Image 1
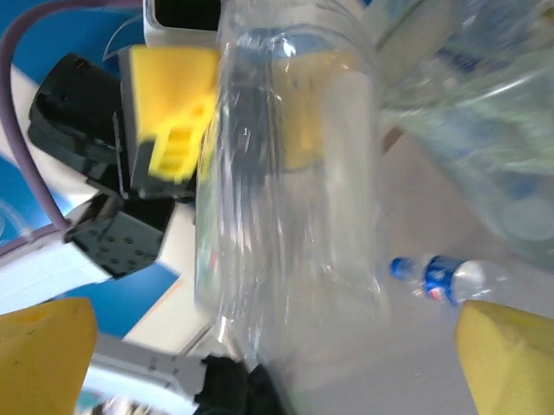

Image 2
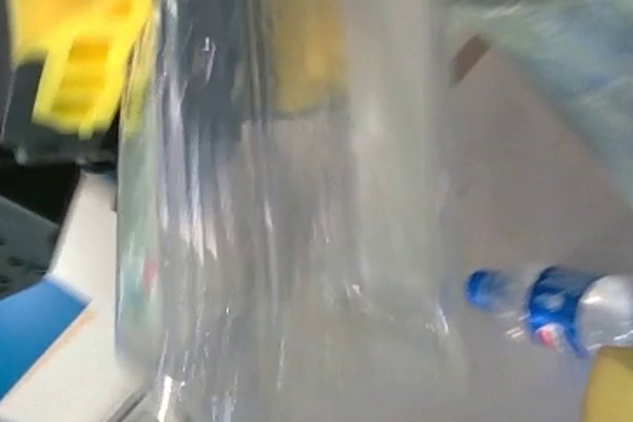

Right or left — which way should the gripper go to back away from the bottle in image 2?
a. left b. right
a
